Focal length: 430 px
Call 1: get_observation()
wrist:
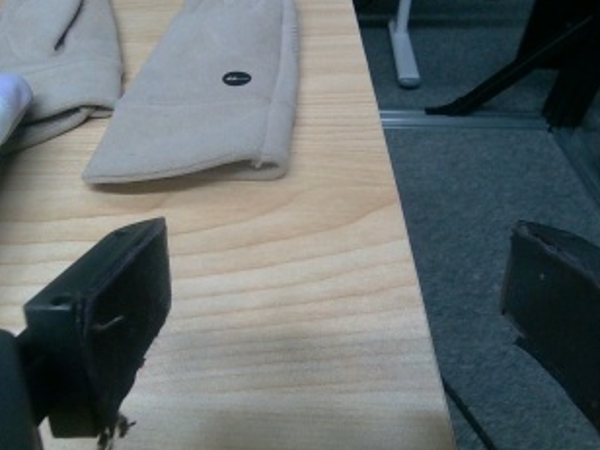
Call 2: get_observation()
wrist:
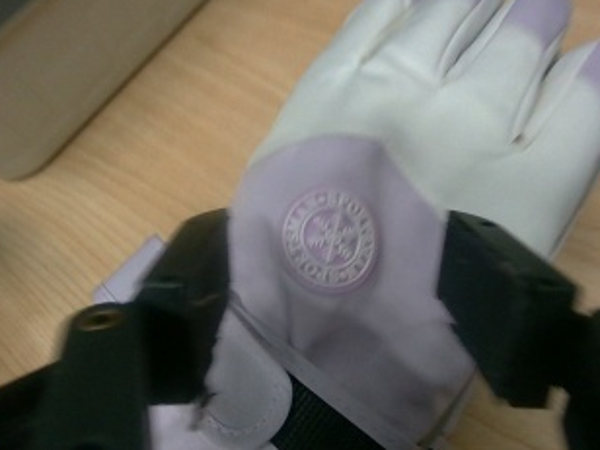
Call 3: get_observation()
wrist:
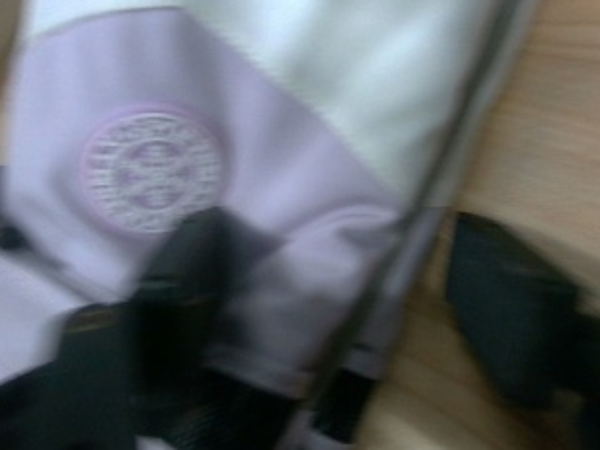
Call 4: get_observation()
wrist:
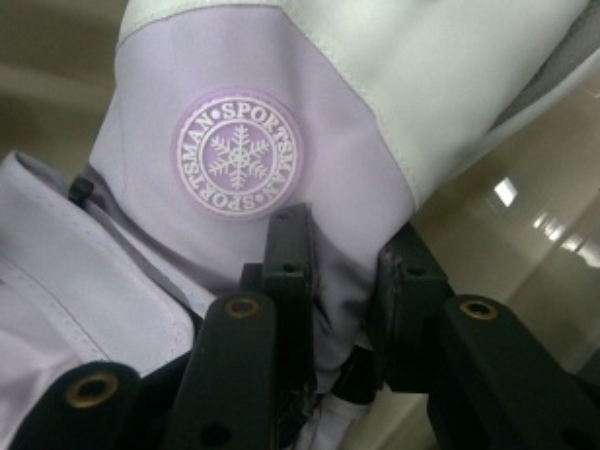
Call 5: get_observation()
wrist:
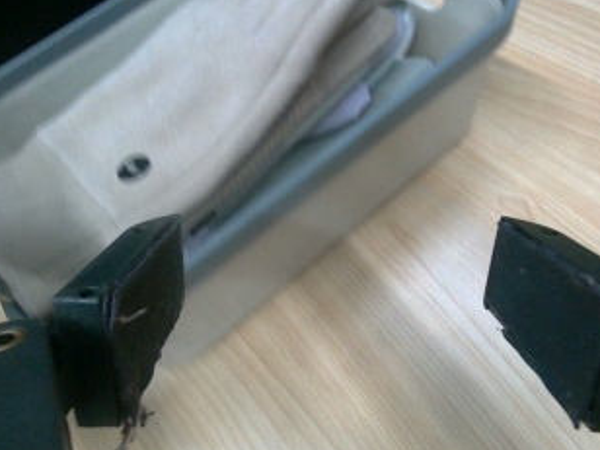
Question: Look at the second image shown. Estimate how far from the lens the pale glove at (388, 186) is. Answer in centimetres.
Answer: Maybe 12.3 cm.

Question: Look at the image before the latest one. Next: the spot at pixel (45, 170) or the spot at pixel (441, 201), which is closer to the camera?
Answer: The closer one is the spot at pixel (45, 170).

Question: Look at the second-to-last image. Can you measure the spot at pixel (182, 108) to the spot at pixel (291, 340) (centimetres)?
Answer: Somewhere around 4.8 cm.

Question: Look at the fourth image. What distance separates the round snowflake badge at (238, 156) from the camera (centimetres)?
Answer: The depth is 8.1 cm.

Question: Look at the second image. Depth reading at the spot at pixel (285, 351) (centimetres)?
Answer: The camera is 10.8 cm from the spot at pixel (285, 351).

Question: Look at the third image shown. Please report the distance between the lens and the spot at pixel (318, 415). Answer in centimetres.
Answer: It's about 9.2 cm away.

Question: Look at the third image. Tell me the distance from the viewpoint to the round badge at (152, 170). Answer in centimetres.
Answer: Depth: 10.5 cm.

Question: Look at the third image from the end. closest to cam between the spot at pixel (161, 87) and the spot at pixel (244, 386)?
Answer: Should be the spot at pixel (244, 386).

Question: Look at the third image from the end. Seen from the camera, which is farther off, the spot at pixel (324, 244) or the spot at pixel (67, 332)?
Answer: The farther one is the spot at pixel (324, 244).

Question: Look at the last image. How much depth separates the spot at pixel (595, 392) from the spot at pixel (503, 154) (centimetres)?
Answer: 18.5 cm more distance.

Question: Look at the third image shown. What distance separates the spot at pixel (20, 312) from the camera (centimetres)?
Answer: Roughly 9.4 cm from the viewpoint.

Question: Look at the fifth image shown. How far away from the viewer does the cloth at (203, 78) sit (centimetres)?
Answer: Depth: 20.9 cm.

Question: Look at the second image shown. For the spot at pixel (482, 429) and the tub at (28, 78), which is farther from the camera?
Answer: I'd go with the tub at (28, 78).

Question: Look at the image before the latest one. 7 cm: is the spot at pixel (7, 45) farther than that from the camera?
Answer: yes

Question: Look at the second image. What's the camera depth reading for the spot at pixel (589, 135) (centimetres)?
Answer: Somewhere near 12.7 cm.

